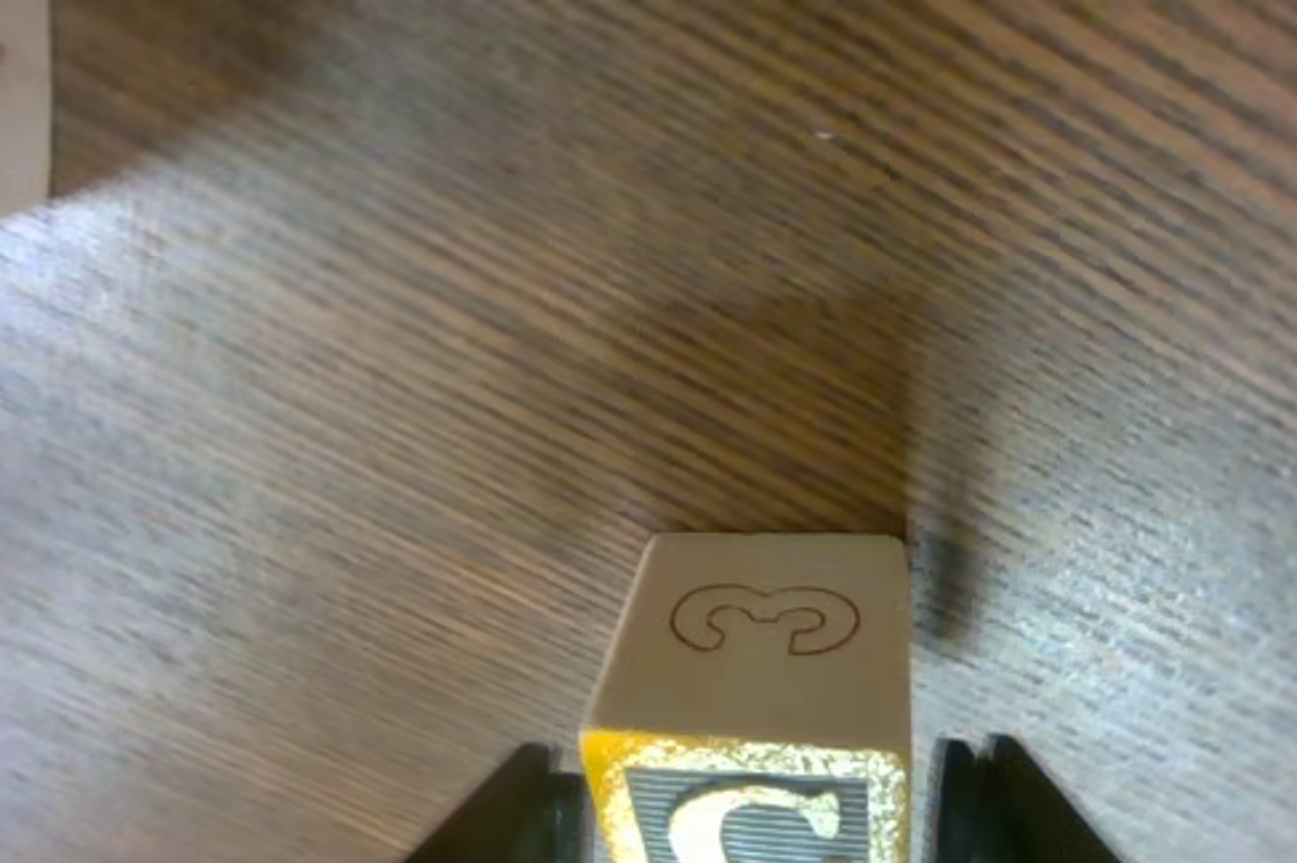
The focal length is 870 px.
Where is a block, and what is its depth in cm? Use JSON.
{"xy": [747, 731], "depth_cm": 7.4}
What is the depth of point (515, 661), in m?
0.118
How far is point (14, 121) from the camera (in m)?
0.080
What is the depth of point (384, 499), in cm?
10.6
